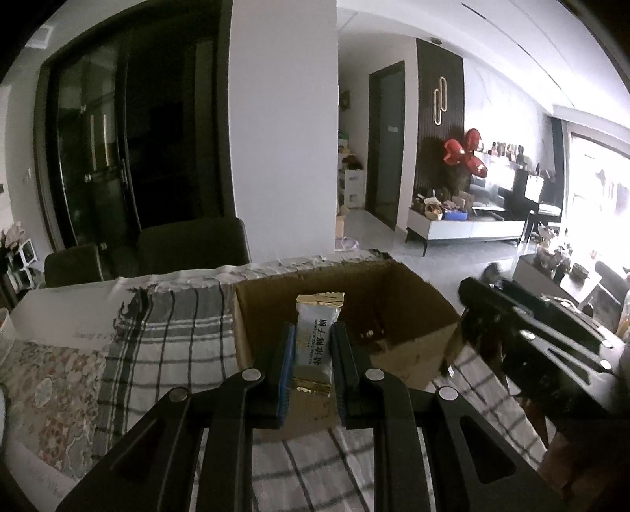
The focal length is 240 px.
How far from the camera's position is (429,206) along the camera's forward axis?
2.054m

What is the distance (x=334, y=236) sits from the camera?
60.04 inches

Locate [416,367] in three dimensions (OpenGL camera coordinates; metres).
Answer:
(0.114, -0.109, -0.232)

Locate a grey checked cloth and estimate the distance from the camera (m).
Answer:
[165, 354], 0.353 m

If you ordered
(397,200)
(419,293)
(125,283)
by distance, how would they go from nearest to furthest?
1. (419,293)
2. (125,283)
3. (397,200)

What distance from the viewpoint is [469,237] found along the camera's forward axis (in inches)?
88.49

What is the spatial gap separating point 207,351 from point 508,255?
10.740ft

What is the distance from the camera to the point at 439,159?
2134 mm

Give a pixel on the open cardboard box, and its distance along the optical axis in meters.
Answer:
(409, 310), 0.316 meters

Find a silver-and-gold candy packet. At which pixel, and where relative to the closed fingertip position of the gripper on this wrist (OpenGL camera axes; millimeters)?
(315, 347), offset (2, -6, 11)

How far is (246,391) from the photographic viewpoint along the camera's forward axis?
0.226 feet

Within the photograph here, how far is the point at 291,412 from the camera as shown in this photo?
20.3 centimetres

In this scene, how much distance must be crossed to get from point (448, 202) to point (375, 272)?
92.01 inches

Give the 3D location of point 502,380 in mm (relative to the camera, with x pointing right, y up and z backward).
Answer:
(369, -219, -324)

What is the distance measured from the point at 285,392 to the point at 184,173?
154.1cm

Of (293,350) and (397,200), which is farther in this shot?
(397,200)

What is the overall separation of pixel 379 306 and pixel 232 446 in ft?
1.137

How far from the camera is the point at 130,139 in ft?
3.306

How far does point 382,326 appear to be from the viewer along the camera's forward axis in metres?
0.385

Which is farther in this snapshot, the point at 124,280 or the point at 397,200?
the point at 397,200
